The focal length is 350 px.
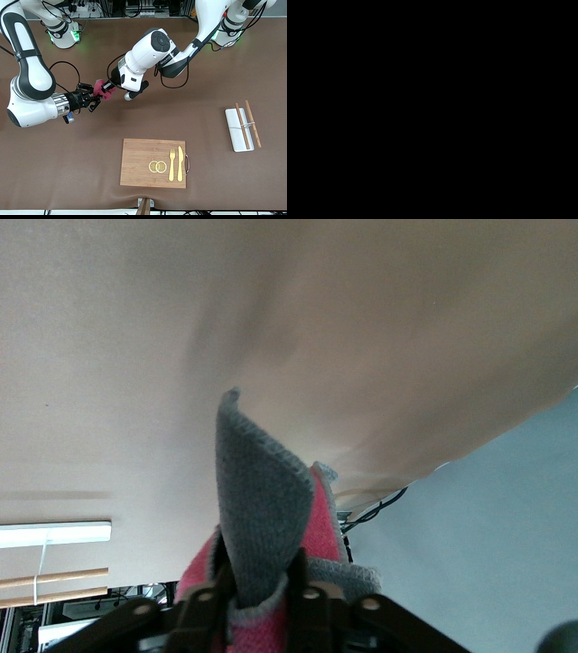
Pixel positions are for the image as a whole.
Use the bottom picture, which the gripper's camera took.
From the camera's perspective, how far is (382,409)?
1.760 feet

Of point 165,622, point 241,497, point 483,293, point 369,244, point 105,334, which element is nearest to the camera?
point 165,622

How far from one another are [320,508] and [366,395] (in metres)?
0.323

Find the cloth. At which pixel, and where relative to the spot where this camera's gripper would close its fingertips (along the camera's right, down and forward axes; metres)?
(257, 491), offset (-0.001, -0.041, -0.037)

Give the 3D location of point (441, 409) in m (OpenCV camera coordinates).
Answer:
(0.252, -0.045, 0.581)

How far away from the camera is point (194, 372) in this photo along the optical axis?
0.385m

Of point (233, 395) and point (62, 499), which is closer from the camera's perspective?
point (233, 395)

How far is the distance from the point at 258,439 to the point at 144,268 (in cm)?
22.7

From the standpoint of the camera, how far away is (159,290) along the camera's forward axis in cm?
29.2

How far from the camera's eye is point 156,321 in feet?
1.043

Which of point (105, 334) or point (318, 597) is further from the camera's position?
point (105, 334)

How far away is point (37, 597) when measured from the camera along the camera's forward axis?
675 millimetres

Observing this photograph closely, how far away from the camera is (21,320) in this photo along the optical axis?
29.0cm

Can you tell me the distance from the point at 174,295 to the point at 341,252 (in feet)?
0.484

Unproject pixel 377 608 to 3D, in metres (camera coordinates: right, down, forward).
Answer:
(0.027, 0.052, 0.107)

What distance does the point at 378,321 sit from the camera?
0.374 meters

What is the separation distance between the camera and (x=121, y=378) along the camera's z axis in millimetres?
370

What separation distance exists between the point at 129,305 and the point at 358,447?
450mm
